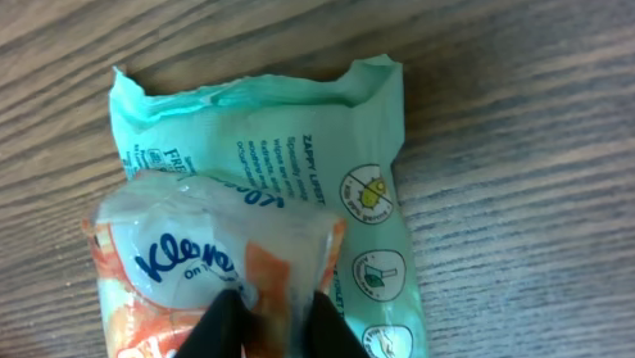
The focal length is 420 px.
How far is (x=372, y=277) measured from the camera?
10.2 centimetres

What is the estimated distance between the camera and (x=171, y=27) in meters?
0.107

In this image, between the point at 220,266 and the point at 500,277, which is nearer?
the point at 220,266

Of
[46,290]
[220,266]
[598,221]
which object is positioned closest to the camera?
[220,266]

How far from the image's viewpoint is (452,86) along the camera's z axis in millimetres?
104

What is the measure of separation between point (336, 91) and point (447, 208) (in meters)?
0.046

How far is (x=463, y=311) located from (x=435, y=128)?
0.181 feet

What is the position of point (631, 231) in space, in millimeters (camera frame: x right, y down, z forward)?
(78, 13, 112)

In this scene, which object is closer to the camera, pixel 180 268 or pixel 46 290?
pixel 180 268

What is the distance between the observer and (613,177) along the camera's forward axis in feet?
0.353

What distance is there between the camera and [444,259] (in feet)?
0.398

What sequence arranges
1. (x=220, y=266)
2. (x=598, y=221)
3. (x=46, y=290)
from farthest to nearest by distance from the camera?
1. (x=46, y=290)
2. (x=598, y=221)
3. (x=220, y=266)

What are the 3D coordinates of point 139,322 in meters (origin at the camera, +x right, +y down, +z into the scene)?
(-0.043, 0.035, 0.099)

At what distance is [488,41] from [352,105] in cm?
3.6

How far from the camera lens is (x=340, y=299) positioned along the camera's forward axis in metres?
0.104

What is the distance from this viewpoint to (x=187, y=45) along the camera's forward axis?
108 mm

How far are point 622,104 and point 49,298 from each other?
0.187 metres

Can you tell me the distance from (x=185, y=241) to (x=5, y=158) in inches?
3.42

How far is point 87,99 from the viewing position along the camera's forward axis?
0.118 m

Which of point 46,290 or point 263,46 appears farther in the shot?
point 46,290

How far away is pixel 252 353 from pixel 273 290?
0.053ft

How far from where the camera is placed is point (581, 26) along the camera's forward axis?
0.316ft

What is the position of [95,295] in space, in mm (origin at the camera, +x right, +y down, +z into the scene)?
(-80, 42, 144)
